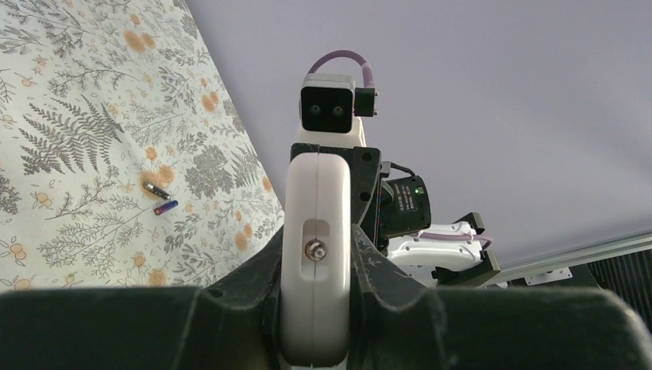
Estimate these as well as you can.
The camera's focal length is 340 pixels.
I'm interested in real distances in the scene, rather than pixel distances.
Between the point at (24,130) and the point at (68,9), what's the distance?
8.7 inches.
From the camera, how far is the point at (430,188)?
32.7 inches.
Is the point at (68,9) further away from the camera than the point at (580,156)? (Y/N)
N.
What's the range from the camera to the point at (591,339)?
1.3 inches.
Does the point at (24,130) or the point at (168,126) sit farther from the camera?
The point at (168,126).
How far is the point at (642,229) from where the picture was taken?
29.7 inches.
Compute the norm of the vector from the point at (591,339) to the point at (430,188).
32.6 inches.
